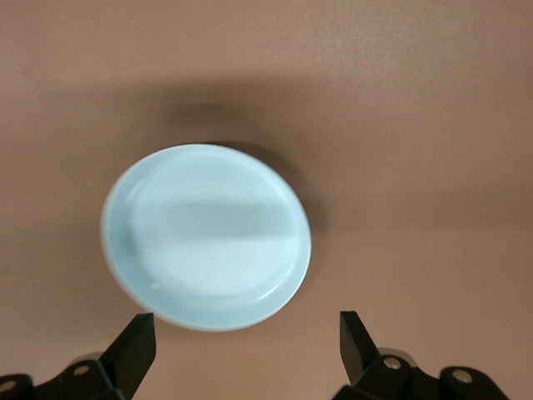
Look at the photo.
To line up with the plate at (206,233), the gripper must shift left.
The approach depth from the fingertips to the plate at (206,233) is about 13.7cm.
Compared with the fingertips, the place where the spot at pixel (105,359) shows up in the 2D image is lower.
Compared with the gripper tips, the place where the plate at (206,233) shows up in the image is higher.
